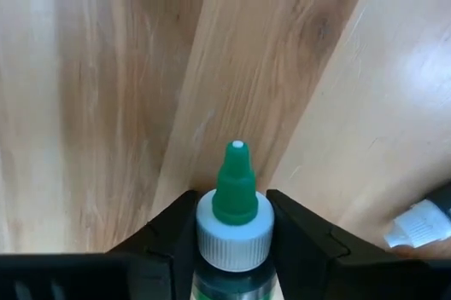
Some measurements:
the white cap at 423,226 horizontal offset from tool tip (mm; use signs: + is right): +83
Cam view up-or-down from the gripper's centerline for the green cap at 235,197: up
